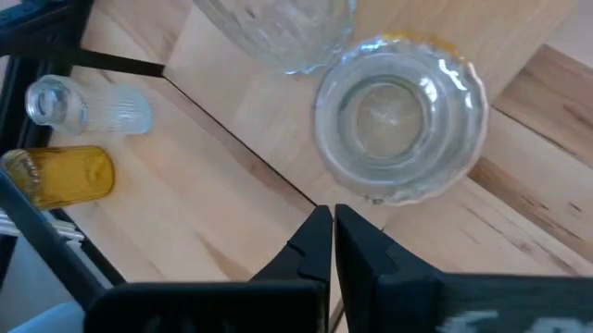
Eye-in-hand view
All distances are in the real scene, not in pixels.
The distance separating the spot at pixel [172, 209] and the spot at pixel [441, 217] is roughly 25.0 centimetres.
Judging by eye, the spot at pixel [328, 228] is 8.3 centimetres from the camera.
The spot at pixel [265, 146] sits 20.6 centimetres from the camera.
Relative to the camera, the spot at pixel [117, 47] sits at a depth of 30.8 centimetres.
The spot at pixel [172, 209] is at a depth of 30.8 centimetres.
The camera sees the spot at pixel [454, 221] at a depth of 20.8 centimetres.
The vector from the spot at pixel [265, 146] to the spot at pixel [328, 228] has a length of 13.1 centimetres.
